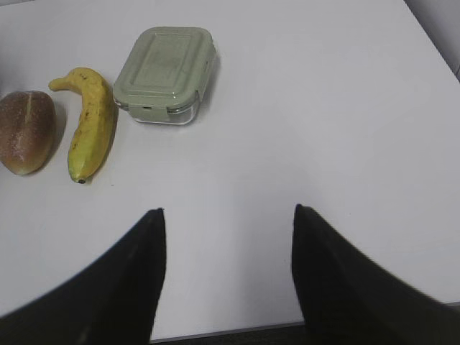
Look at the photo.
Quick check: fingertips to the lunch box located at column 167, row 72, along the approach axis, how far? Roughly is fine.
33 cm.
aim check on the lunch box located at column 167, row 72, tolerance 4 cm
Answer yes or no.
No.
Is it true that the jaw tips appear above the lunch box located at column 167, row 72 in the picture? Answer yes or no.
No.
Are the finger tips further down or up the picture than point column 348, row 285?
Up.
